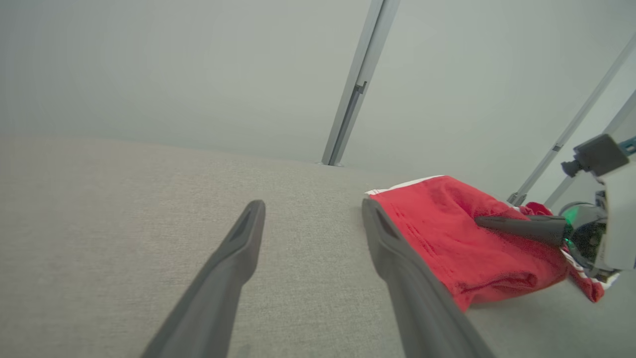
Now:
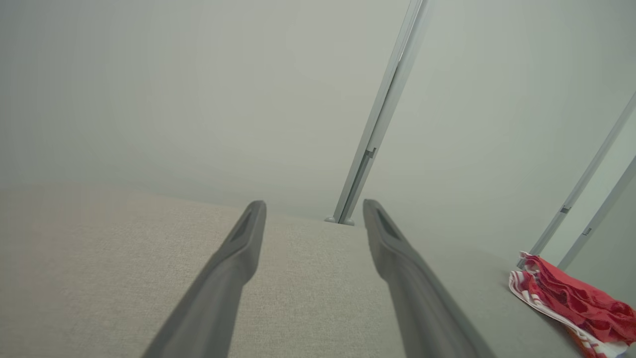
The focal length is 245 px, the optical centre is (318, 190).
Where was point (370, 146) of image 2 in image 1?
[360, 80]
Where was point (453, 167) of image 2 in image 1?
[450, 101]
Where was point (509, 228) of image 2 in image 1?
[501, 167]
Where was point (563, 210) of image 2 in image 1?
[555, 148]
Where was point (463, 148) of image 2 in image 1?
[462, 79]
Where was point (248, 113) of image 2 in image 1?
[216, 36]
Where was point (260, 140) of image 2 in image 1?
[235, 71]
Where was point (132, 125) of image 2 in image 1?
[78, 55]
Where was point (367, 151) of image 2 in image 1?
[357, 86]
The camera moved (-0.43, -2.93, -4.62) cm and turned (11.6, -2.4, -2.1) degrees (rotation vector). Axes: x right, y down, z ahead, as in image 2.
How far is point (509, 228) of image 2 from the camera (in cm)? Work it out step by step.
Same point in image 1: (501, 167)
Lens distortion: small
Without the rotation = (501, 167) rotated by (-11.6, 2.4, 2.1) degrees = (518, 224)
Disparity in x = 518 - 509 = 9 px, too small to triangulate
Estimated depth ≈ 99.7 cm
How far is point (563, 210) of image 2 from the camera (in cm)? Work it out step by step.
Same point in image 1: (555, 148)
Lens distortion: too large to triangulate
Estimated depth ≈ 101.2 cm
